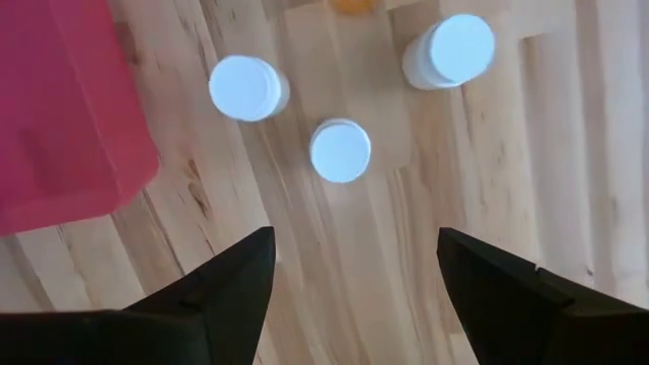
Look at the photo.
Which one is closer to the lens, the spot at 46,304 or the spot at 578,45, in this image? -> Looks like the spot at 578,45.
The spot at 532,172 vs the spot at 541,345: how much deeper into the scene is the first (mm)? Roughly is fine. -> Estimated 207 mm.
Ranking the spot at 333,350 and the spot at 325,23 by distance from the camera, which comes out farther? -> The spot at 333,350, I'd say.
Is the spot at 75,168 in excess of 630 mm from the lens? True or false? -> False.
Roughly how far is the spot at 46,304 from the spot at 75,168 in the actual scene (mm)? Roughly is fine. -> About 139 mm.
